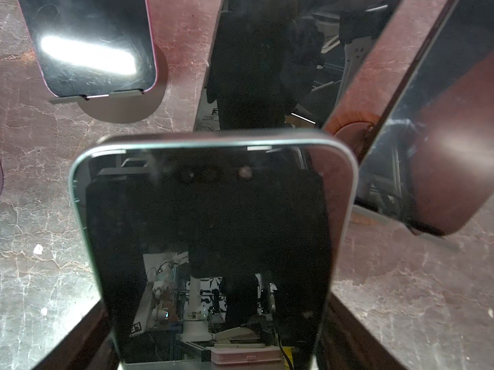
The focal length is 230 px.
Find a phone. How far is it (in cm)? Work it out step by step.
Location: (83, 0)
Endpoints: (29, 34), (148, 16)
Size in pixels = sqrt((148 - 29)**2 + (34 - 16)**2) = 120 px
Actual size ~ 7.0 cm
Depth = focal length * actual size / size in pixels = 230 * 7.0 / 120 = 13.4 cm
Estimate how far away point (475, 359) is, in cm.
18.5
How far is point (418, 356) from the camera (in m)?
0.184
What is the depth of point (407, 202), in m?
0.144
